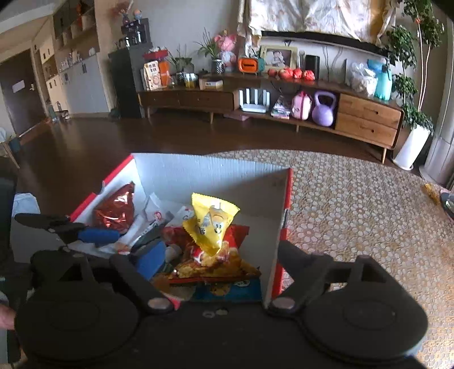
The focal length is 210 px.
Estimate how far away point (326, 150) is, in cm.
147.7
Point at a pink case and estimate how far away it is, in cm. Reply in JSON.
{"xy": [301, 103], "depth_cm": 142.3}
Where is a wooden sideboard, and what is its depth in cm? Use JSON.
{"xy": [371, 121], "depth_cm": 118.9}
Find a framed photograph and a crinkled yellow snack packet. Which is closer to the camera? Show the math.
Framed photograph: pixel (276, 56), depth ~ 153.6 cm
Crinkled yellow snack packet: pixel (213, 214), depth ~ 21.5 cm
Comparison: 21.5 < 153.6
Closer to the camera: crinkled yellow snack packet
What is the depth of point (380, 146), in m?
1.46
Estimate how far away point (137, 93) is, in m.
2.08
